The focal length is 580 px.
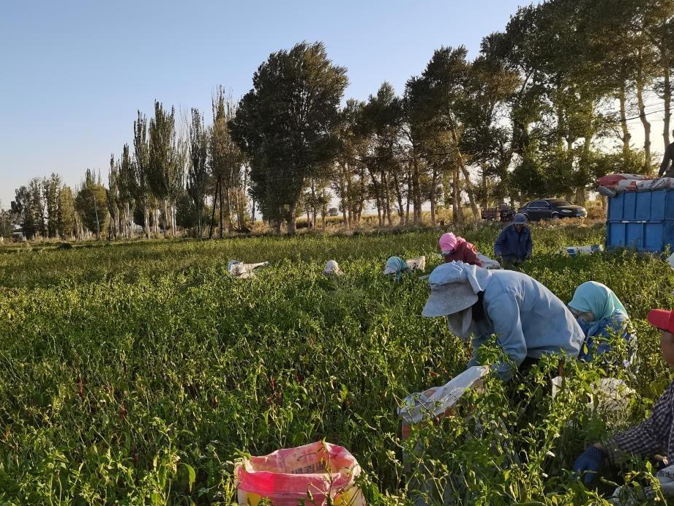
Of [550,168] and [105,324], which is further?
[550,168]

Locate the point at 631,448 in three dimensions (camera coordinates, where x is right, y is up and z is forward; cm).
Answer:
(139, -93, 277)

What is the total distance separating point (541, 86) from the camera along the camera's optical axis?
86.4ft

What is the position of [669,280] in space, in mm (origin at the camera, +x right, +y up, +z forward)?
(3590, -307, 6510)

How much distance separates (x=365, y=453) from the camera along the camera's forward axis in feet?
8.08

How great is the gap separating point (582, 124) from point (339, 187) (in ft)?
57.8

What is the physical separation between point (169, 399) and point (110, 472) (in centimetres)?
94

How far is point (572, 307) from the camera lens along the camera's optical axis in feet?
14.1

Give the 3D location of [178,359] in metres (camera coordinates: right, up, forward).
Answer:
(-1.31, -0.87, 4.65)

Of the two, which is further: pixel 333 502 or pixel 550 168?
pixel 550 168

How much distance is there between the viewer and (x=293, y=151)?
31.3 m

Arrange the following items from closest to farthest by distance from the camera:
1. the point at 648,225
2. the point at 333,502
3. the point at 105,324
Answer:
the point at 333,502 < the point at 105,324 < the point at 648,225

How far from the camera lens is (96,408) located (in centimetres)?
407

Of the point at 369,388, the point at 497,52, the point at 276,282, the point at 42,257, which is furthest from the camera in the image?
the point at 497,52

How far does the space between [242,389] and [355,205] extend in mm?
35489

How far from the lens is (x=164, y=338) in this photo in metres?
4.88

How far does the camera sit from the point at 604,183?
37.2 feet

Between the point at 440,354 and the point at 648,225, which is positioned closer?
the point at 440,354

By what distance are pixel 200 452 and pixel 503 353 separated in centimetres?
164

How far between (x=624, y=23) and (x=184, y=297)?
72.1 feet

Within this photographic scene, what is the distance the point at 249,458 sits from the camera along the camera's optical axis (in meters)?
2.23

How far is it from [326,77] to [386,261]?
889 inches

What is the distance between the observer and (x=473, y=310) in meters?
3.59
